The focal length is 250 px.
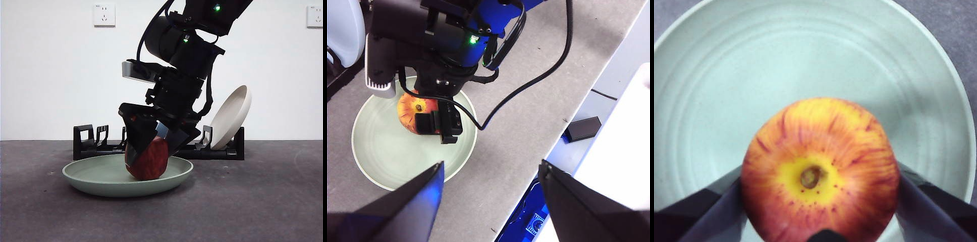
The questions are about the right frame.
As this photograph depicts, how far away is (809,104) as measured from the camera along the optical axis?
10.2 centimetres

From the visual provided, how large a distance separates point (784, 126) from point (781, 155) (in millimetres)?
11

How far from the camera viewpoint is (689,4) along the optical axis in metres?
0.181

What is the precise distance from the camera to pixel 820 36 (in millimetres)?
171

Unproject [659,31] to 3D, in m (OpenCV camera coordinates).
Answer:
(-0.111, -0.064, 0.181)

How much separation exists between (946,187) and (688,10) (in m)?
0.206

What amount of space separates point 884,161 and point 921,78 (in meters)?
0.082

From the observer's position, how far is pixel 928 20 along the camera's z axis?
0.166 m

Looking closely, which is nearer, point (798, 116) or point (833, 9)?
point (798, 116)

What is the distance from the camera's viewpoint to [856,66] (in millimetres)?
166

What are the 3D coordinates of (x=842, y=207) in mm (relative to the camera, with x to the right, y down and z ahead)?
(9, 31, 89)

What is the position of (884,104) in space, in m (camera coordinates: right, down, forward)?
(0.045, -0.010, 0.162)

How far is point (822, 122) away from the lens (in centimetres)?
9.5

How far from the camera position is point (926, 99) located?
0.155 m

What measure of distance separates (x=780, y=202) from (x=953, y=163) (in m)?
0.106

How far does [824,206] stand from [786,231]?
0.63 inches

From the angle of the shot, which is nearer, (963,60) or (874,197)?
(874,197)

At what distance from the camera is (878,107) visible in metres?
0.162

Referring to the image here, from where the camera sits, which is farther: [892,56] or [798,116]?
[892,56]

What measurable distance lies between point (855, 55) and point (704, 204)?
0.126 metres

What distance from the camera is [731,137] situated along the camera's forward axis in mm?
168
